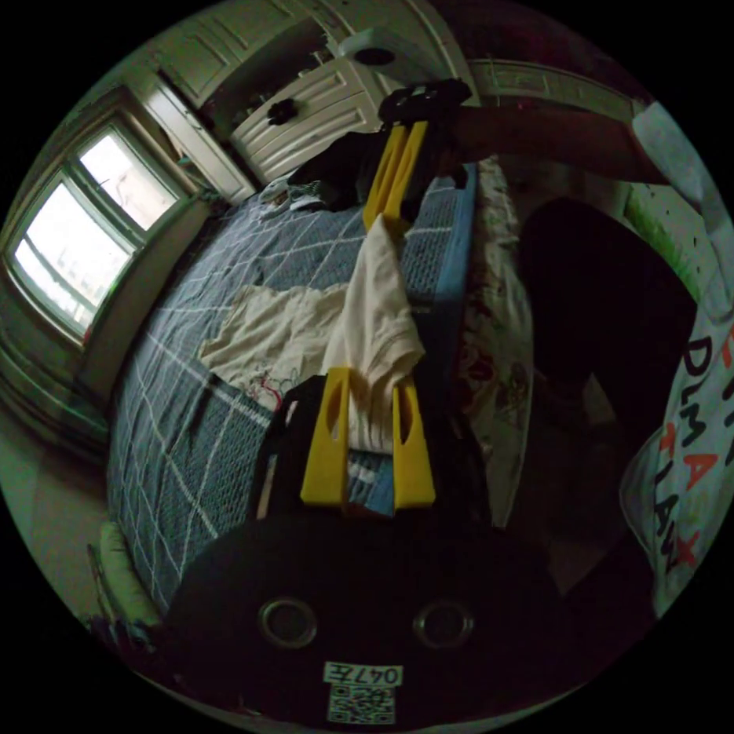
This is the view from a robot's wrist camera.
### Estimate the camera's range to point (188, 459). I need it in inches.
approximately 15.8 in

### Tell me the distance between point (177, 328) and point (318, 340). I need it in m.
approximately 1.006 m

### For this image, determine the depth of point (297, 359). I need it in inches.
approximately 14.4 in

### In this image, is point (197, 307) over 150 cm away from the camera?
no

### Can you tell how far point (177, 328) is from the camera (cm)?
approximately 85.2 cm

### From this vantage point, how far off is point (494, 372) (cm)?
approximately 25.7 cm

